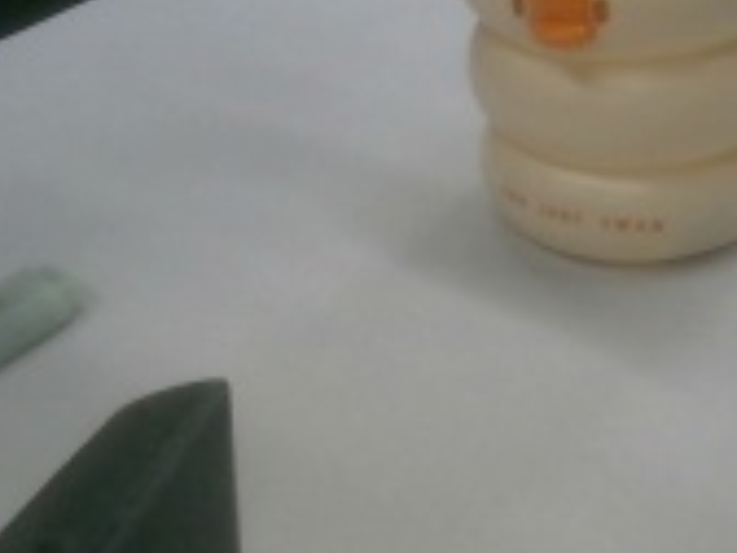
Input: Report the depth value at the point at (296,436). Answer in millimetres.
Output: 257 mm
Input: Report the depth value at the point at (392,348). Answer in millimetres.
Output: 279 mm
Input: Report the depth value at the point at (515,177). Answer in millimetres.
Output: 289 mm
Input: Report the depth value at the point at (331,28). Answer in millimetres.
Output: 481 mm
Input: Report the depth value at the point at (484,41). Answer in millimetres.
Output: 276 mm
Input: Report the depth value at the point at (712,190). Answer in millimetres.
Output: 265 mm
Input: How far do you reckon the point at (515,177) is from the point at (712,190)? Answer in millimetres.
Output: 58 mm
